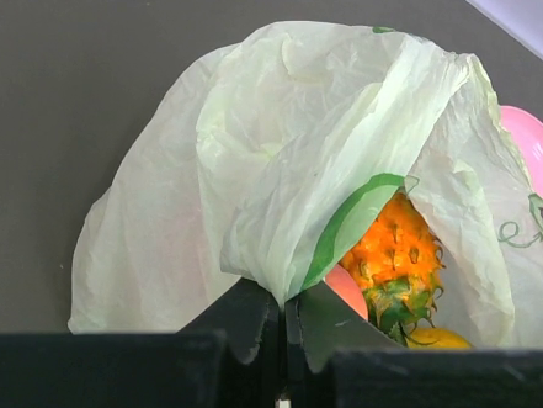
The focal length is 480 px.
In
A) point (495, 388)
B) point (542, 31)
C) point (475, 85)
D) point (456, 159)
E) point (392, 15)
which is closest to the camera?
point (495, 388)

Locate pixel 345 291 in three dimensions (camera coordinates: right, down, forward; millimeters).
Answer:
(47, 55, 303)

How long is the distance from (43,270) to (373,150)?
0.280 m

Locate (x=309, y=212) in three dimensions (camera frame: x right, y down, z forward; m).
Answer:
(0.009, 0.002, 0.108)

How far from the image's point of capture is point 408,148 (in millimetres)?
127

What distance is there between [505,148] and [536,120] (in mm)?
396

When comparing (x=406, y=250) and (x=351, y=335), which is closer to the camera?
(x=351, y=335)

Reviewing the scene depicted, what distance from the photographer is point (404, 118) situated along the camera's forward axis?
128 millimetres

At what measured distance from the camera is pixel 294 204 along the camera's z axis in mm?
109

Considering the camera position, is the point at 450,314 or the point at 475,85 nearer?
the point at 475,85

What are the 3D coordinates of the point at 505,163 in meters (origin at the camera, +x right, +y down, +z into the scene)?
(0.131, -0.023, 0.265)

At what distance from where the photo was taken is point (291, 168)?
115mm

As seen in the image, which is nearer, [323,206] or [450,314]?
[323,206]

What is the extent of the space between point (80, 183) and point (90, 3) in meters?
0.154

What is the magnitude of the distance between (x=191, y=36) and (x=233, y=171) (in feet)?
0.971

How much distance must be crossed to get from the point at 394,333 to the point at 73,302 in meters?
0.217

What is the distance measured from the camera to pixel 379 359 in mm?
34

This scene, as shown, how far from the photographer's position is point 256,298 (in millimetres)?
99

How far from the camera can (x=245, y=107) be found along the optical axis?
0.176 m

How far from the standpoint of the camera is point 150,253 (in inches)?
8.96

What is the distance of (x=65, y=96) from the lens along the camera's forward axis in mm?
363

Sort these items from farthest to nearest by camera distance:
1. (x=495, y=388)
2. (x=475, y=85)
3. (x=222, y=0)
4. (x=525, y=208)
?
(x=222, y=0) → (x=525, y=208) → (x=475, y=85) → (x=495, y=388)

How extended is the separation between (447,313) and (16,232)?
318 mm
